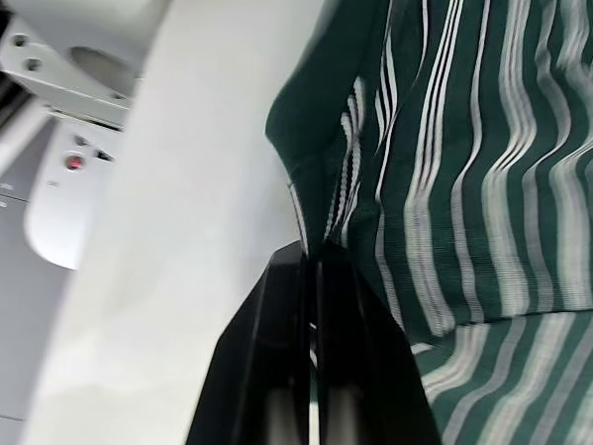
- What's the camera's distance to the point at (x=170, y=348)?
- 122 millimetres
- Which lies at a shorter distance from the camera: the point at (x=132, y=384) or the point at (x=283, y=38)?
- the point at (x=132, y=384)
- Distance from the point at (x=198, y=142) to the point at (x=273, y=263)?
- 90 millimetres
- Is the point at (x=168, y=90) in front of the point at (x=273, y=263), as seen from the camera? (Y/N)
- N
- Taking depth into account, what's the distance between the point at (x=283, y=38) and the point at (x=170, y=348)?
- 144 millimetres
